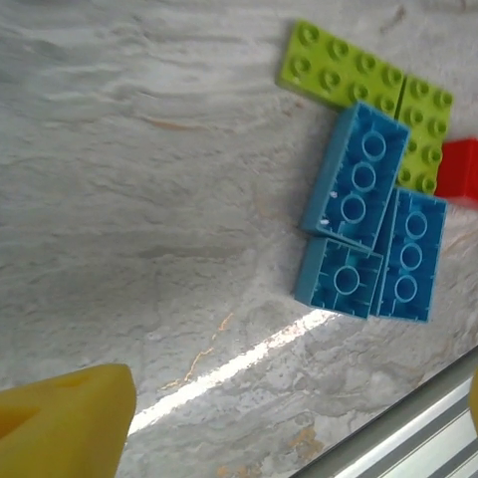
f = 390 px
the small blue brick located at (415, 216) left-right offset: 58 millimetres to the right
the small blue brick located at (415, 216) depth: 197 millimetres
